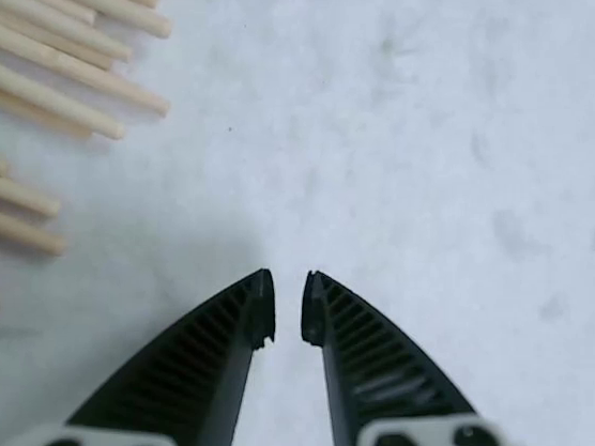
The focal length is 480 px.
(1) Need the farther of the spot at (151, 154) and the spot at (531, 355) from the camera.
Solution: The spot at (531, 355)
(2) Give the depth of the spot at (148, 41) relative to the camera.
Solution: 6.1 inches
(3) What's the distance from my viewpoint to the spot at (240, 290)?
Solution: 5.0 inches
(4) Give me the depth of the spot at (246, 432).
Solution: 6.3 inches
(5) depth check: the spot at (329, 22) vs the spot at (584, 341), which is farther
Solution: The spot at (584, 341)
